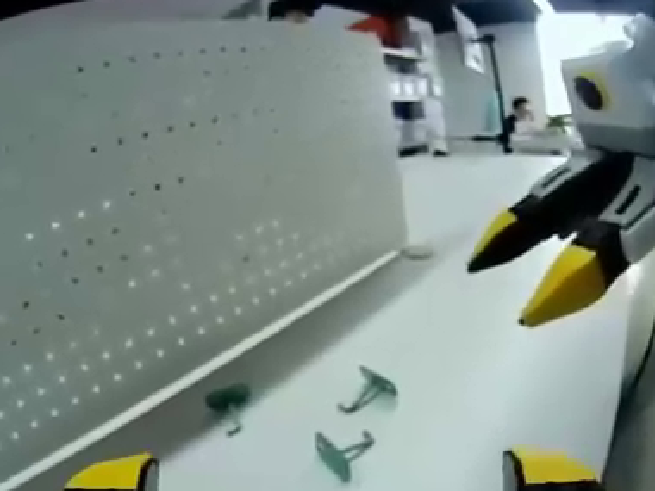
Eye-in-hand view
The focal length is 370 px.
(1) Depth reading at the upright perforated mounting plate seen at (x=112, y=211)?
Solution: Around 28.5 cm
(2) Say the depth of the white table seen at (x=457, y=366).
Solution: Around 31.7 cm
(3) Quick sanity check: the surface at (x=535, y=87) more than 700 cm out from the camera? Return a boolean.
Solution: False
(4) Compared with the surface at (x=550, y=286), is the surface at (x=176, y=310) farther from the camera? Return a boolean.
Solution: True
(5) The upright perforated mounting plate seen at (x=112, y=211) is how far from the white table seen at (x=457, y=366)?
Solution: Around 34.7 cm
